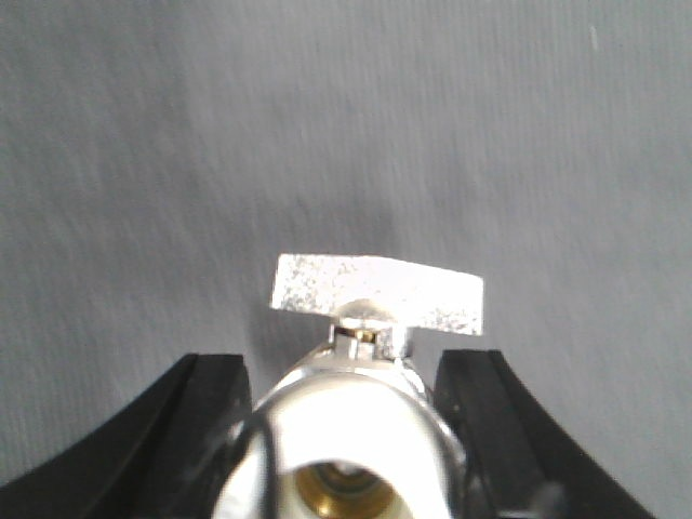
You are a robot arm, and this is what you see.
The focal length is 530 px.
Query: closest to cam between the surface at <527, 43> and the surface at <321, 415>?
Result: The surface at <321, 415>.
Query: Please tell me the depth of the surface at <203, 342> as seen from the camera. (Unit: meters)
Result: Roughly 0.156 m.
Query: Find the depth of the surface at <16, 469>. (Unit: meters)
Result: Roughly 0.155 m.
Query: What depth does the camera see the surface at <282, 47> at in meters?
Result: Roughly 0.152 m.
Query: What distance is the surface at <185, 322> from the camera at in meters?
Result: Roughly 0.156 m.
